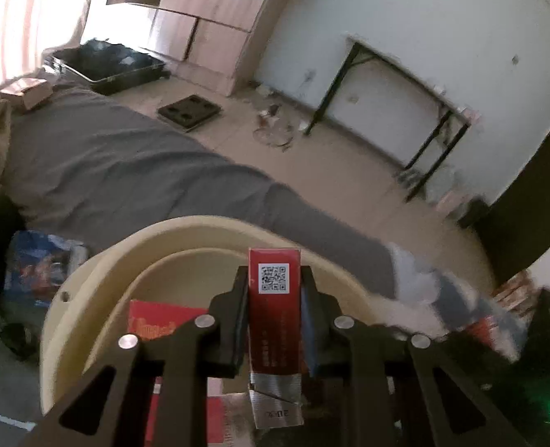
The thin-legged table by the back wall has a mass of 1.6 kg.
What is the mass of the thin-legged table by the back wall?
The table has a mass of 1.6 kg.

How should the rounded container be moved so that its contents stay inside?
Hold it by opposite sides of the rim and keep it level while moving it slowly.

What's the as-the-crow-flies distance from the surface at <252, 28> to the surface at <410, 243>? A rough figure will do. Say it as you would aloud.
one hundred sixty-eight centimetres

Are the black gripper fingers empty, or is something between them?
A narrow red object with a silvery lower end is between the fingers.

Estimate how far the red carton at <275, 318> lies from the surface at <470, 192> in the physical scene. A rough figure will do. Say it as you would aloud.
two hundred seventy-four centimetres

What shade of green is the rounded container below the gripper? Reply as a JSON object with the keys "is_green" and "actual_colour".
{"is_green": false, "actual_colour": "cream"}

